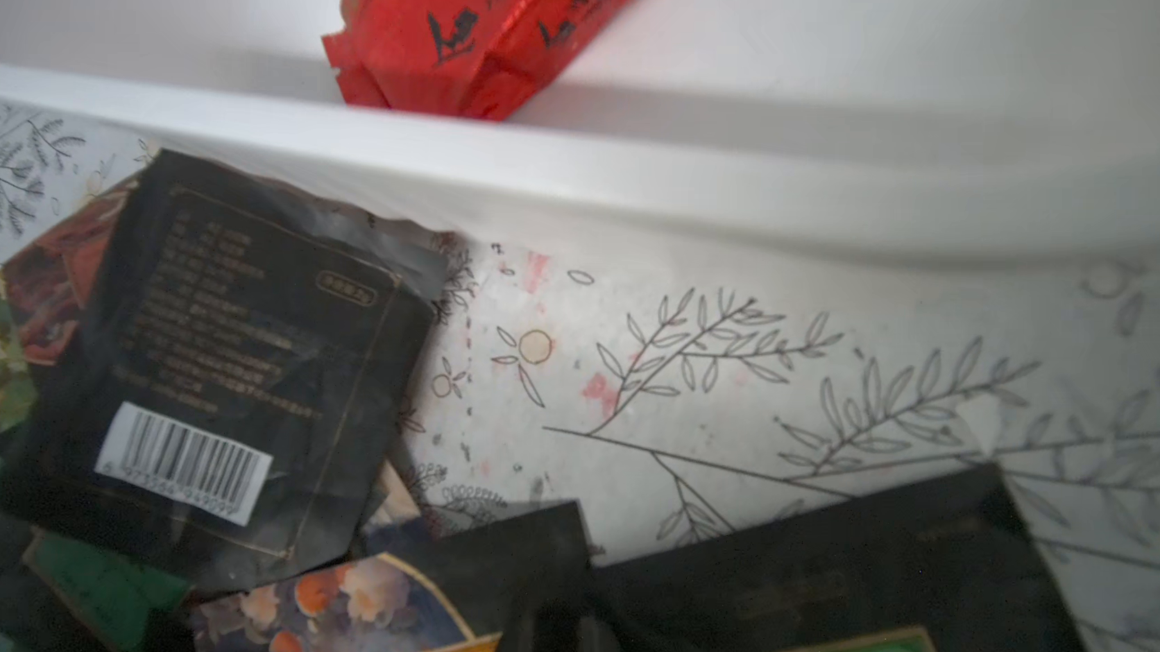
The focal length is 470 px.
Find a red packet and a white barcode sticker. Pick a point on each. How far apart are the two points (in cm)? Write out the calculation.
Red packet: at (457, 39), depth: about 10.9 cm
White barcode sticker: at (184, 463), depth: about 10.7 cm
Offset across the image: about 11.2 cm
Depth offset = 10.9 - 10.7 = 0.2 cm
Straight-line distance = sqrt(offset across the image^2 + depth offset^2) = sqrt(11.2^2 + 0.2^2) = 11.2 cm
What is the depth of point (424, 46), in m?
0.113
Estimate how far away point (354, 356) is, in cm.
11.5
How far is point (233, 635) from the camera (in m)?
0.106
